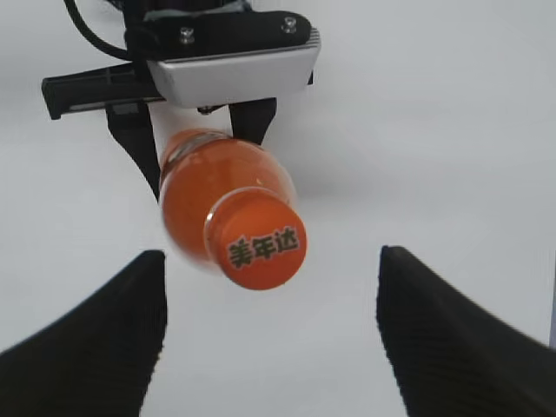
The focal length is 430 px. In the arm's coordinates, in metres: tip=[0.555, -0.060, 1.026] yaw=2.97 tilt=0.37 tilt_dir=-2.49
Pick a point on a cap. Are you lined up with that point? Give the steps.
Cap: at (261, 239)
Where the gripper would land: (265, 268)
Offset right in the image ≈ -0.002 m
Offset up in the image ≈ 0.009 m
Image right, in the arm's axes = (cos(yaw), sin(yaw)) = (cos(2.97), sin(2.97)) = (-0.985, 0.171)
Image up, in the arm's axes = (-sin(yaw), cos(yaw)) = (-0.171, -0.985)
Move = offset right × image right + offset up × image up = -0.002 × (-0.985, 0.171) + 0.009 × (-0.171, -0.985) = (0.000, -0.009) m
Goal = tip + move = (0.555, -0.060) + (0.000, -0.009) = (0.555, -0.069) m
Length of the move = √(0.000² + (-0.009)²) = 0.009 m
Lined up (within 0.02 m)? 0.009 < 0.02, so yes
